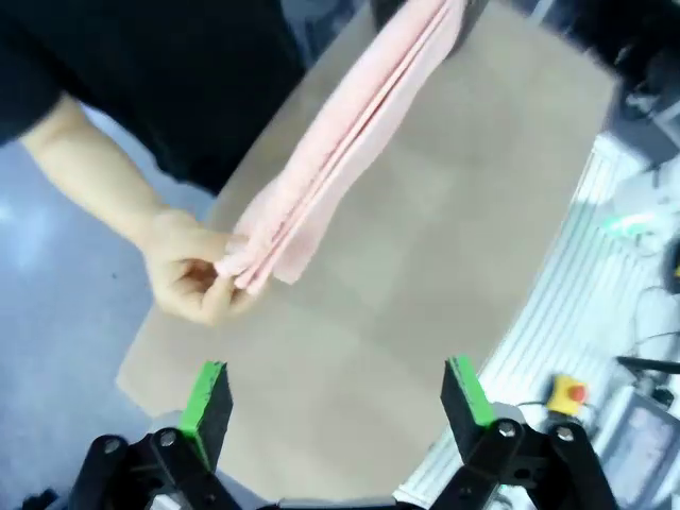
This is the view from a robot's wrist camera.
[request] please estimate depth for the spot at (x=496, y=143)
[reply] 700 mm
[request] I want to know how far the spot at (x=551, y=333) is from the camera.
[reply] 793 mm
[request] Can you tell if the spot at (x=105, y=377) is closer to the camera than the spot at (x=641, y=316)? True or false?
[reply] False
[request] Work out how far the spot at (x=453, y=213) is from the camera's viewpoint.
[reply] 693 mm
[request] I need the actual distance from the spot at (x=641, y=316) to the spot at (x=551, y=333), not the on-screen one.
[reply] 292 mm
[request] How far off is the spot at (x=221, y=66) from whoever took this picture?
[reply] 532 mm
[request] Based on this photo, what's the distance between the spot at (x=221, y=66) and the spot at (x=453, y=213)?
[reply] 478 mm
